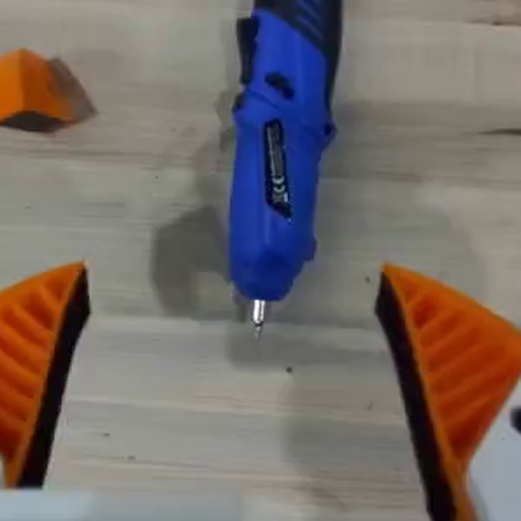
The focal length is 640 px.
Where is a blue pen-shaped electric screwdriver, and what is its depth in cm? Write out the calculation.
Location: (288, 34)
Edges: (236, 132), (334, 136)
Apparent size = √((334 − 236)² + (136 − 132)²) = 98 px
Actual size ≈ 5.3 cm
Depth = focal length × actual size / apparent size = 640 × 5.3 / 98 = 34.6 cm
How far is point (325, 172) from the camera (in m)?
0.373
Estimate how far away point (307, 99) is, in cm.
33.0
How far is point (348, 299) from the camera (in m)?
0.382
